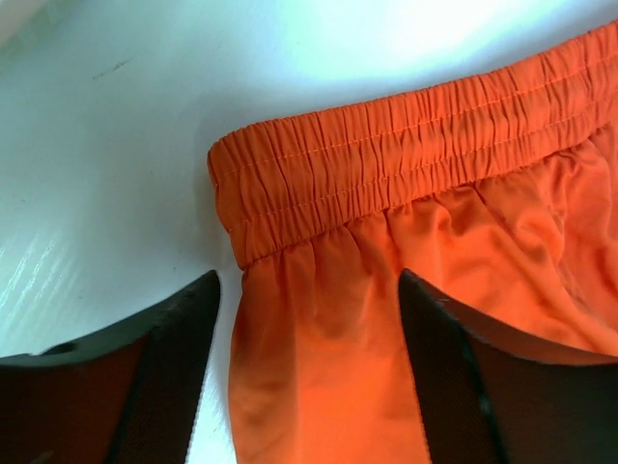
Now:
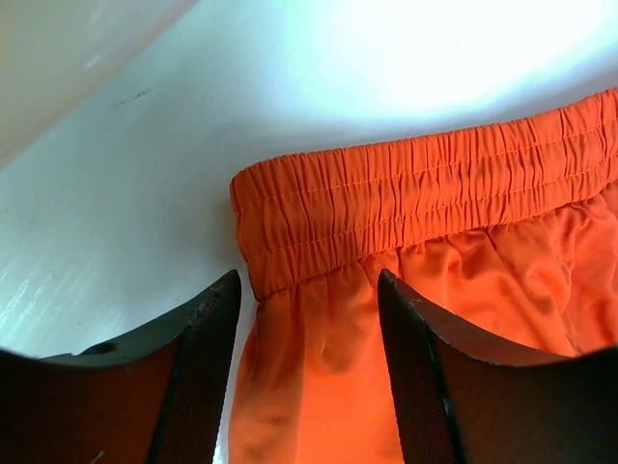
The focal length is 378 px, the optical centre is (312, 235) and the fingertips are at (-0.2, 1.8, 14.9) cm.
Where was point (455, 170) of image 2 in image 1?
[437, 126]
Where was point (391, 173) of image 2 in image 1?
[371, 134]
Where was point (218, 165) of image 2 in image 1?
[196, 137]
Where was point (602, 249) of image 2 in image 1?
[594, 196]
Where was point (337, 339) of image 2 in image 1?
[329, 304]
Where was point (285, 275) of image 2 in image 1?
[267, 242]
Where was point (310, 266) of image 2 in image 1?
[293, 232]
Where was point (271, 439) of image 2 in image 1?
[269, 406]
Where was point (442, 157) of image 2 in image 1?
[423, 113]
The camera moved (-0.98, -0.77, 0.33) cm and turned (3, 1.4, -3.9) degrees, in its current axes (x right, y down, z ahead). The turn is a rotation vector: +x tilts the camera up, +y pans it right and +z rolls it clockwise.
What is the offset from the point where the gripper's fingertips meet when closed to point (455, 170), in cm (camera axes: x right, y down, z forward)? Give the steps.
In image 1: (437, 126)
Lens distortion: small
With the camera's turn undone = (437, 126) rotated by (-3, -1.4, 3.9) degrees = (432, 156)
Parallax in x = 432 − 455 = -23 px
Pixels from centre = 432 − 312 = 120 px
Depth = (focal length × move right − pixels from centre × move ahead) / parallax = (378 × (-0.98) − 120 × 0.33) / (-23) = (-370.44 − 39.6) / (-23) = -410.04 / (-23) = 17.8 cm
Right of the camera = (x − centre x) × depth / focal length = (455 − 312) × 17.8 / 378 = 6.7 cm
Down from the camera = (y − centre y) × depth / focal length = (170 − 235) × 17.8 / 378 = -3.1 cm
Offset = (right, down, depth) − fingertips = (6.7, -3.1, 17.8) − (-0.2, 1.8, 14.9) = (6.9, -4.9, 2.9) cm
Between the fingers? no
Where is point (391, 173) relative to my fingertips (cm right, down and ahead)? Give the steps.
In image 1: (371, 134)
Lens distortion: small
With the camera's turn undone = (371, 134) rotated by (-3, -1.4, 3.9) degrees = (367, 159)
Parallax in x = 367 − 391 = -24 px
Pixels from centre = 367 − 312 = 55 px
Depth = (focal length × move right − pixels from centre × move ahead) / parallax = (378 × (-0.98) − 55 × 0.33) / (-24) = (-370.44 − 18.15) / (-24) = -388.59 / (-24) = 16.2 cm
Right of the camera = (x − centre x) × depth / focal length = (391 − 312) × 16.2 / 378 = 3.4 cm
Down from the camera = (y − centre y) × depth / focal length = (173 − 235) × 16.2 / 378 = -2.7 cm
Offset = (right, down, depth) − fingertips = (3.4, -2.7, 16.2) − (-0.2, 1.8, 14.9) = (3.6, -4.5, 1.3) cm
Between the fingers? no
